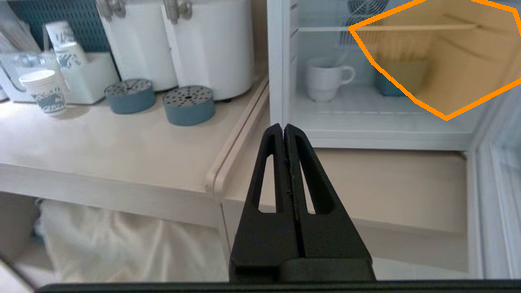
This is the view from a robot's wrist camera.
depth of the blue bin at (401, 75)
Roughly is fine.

517 mm

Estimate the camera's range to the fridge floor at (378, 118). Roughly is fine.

485 mm

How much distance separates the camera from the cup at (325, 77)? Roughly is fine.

510 mm

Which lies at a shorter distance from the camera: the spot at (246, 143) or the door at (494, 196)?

the door at (494, 196)

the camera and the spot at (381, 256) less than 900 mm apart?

yes

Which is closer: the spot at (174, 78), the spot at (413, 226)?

the spot at (413, 226)

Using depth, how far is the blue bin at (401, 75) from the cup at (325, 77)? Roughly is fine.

153 mm

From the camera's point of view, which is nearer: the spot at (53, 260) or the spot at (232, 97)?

the spot at (232, 97)

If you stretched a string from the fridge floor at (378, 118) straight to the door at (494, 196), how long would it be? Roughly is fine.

219 mm

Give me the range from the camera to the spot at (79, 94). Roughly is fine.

705 mm

